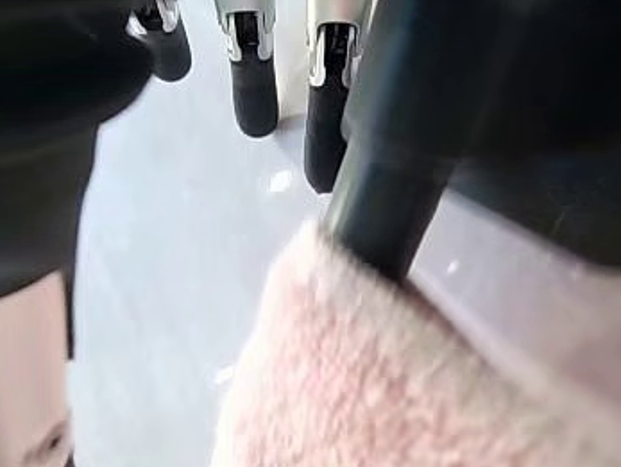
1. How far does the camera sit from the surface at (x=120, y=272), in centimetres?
about 38.1 centimetres
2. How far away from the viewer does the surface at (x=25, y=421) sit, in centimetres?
about 7.9 centimetres
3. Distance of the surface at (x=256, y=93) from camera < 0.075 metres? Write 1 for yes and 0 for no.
0
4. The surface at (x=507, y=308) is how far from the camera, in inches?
about 7.7 inches
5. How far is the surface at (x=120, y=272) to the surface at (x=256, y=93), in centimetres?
about 23.6 centimetres
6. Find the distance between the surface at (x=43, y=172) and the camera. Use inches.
about 2.5 inches
